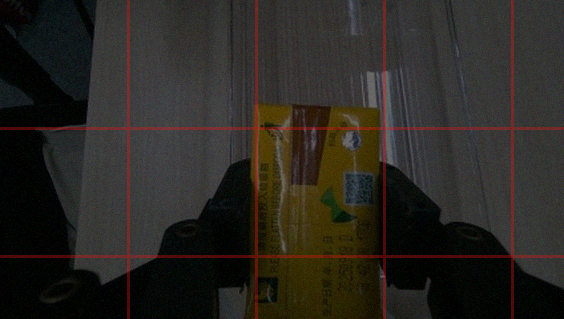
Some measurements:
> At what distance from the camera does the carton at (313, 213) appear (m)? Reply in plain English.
About 0.074 m.
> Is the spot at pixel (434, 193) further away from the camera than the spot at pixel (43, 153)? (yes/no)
no
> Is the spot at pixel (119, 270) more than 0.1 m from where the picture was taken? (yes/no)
yes
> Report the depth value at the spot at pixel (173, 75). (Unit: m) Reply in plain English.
The depth is 0.267 m.
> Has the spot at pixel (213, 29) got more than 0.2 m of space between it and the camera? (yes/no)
yes
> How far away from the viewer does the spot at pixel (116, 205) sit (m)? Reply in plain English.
It's roughly 0.242 m from the lens.
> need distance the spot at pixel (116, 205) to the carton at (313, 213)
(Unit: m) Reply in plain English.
0.225 m or so.
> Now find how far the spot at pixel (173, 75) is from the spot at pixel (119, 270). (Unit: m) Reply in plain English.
Somewhere around 0.175 m.
